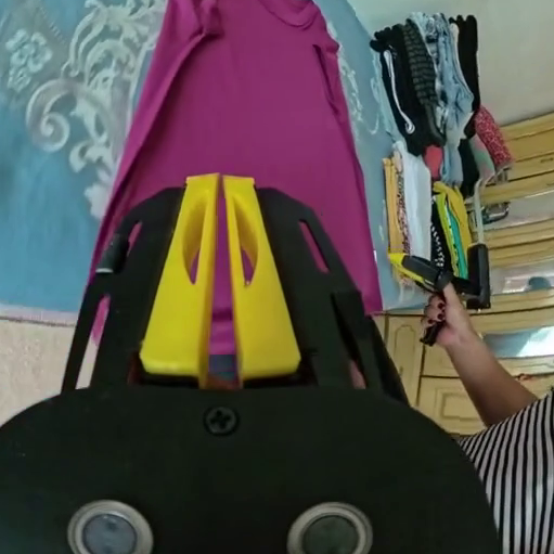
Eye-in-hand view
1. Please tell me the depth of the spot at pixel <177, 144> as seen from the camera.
roughly 38.6 cm
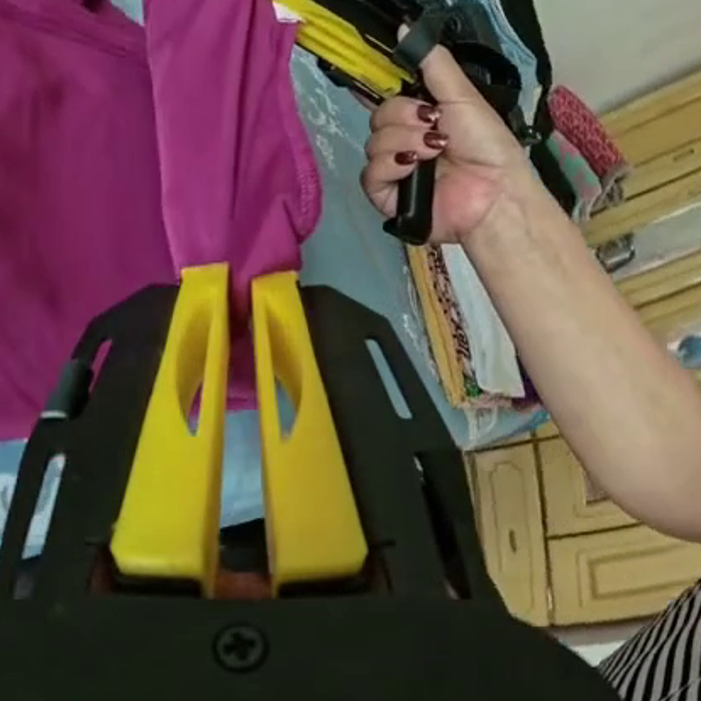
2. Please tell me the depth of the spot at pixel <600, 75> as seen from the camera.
roughly 210.3 cm
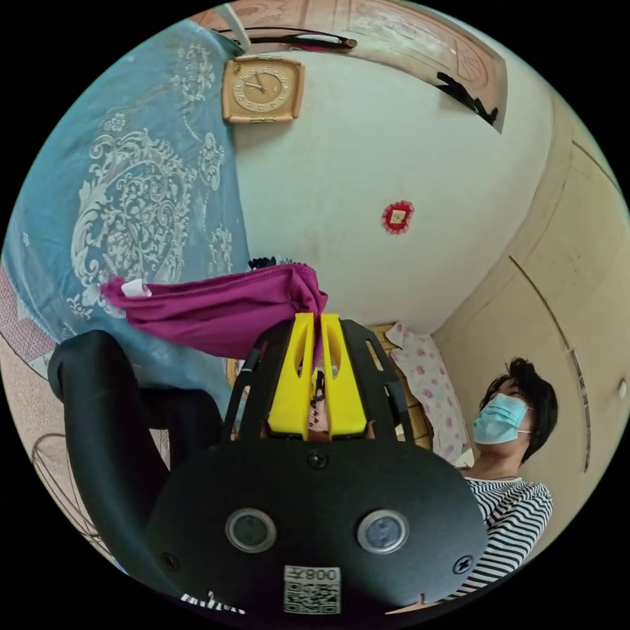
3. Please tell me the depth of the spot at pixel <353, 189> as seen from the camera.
roughly 141.6 cm
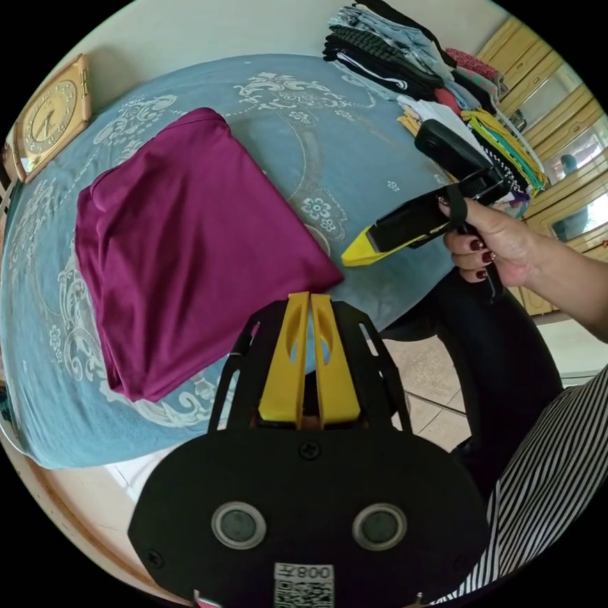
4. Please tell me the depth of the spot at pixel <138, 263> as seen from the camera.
roughly 24.5 cm
